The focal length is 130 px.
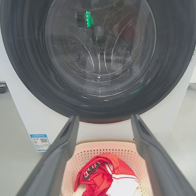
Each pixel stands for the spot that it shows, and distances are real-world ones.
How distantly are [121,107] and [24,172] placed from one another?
1.375 feet

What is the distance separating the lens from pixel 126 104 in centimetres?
42.8

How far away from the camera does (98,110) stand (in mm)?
447

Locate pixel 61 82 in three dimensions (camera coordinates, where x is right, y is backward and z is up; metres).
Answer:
(-0.120, -0.443, 0.052)

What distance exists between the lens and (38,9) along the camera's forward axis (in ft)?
1.145

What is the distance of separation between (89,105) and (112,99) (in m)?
0.080

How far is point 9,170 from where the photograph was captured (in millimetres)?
465

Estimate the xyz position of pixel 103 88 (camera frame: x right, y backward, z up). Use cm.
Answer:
(1.8, -44.4, 3.3)

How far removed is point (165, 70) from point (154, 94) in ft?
0.249

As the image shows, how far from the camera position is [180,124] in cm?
85.1

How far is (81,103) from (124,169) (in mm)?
267

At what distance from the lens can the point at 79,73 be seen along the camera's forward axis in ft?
1.449

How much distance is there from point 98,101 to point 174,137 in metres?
0.587

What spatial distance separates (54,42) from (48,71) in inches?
3.41

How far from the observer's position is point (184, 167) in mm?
578

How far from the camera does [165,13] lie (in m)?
0.322

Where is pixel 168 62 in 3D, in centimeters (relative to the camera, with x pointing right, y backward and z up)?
(19.6, -36.6, 9.9)

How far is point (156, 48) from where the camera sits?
1.188ft
